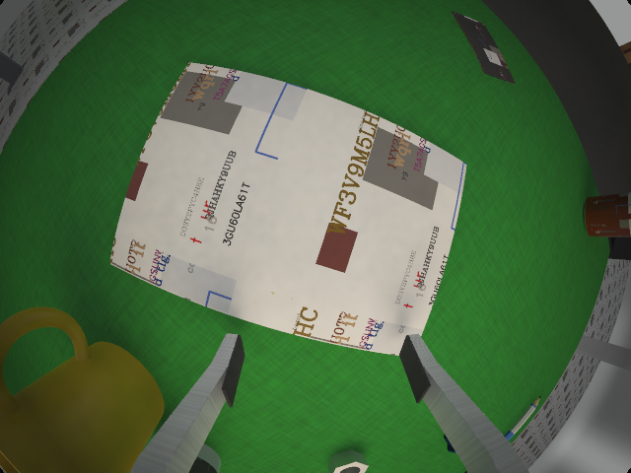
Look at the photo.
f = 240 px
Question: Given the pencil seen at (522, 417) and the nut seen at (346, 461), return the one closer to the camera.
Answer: The nut

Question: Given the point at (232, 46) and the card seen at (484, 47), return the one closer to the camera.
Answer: The point at (232, 46)

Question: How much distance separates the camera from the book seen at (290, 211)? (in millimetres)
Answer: 114 millimetres

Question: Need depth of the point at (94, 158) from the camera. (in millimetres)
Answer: 105 millimetres

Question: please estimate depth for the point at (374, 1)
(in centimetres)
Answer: 13.1 centimetres

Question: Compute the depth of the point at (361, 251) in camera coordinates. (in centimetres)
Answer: 11.9 centimetres

